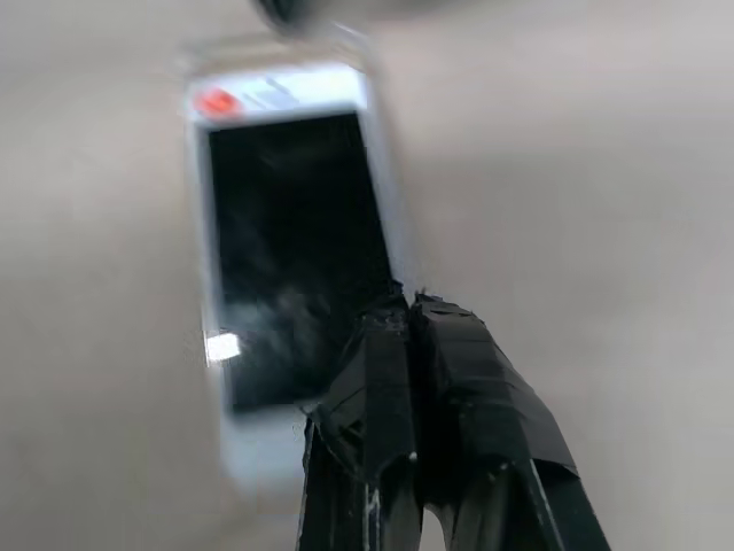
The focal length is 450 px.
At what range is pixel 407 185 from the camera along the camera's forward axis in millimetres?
134

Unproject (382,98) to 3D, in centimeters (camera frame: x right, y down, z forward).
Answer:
(0.7, -5.5, 14.0)

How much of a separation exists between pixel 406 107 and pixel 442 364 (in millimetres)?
98

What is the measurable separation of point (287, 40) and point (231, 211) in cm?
5.9

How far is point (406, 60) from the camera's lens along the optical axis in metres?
0.143

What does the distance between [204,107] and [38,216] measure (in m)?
0.057

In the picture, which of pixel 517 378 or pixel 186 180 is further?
pixel 186 180

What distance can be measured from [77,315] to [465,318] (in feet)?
0.346

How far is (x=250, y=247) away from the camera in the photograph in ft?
0.414

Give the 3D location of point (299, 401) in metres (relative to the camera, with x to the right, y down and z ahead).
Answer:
(-0.015, 0.032, 0.115)

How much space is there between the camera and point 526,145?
0.458 feet

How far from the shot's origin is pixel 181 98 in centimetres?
13.6

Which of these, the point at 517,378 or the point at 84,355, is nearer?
the point at 517,378

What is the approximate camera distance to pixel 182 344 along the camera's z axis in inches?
4.71

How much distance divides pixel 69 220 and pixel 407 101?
0.347 feet

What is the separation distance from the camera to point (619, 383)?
11.4 cm

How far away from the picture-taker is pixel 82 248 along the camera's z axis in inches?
4.99

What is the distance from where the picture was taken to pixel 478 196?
0.440 feet

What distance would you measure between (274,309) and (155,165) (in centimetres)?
5.6

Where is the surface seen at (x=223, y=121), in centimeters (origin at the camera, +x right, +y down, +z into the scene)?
(-4.1, -4.6, 13.6)

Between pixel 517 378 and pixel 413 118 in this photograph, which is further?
pixel 413 118
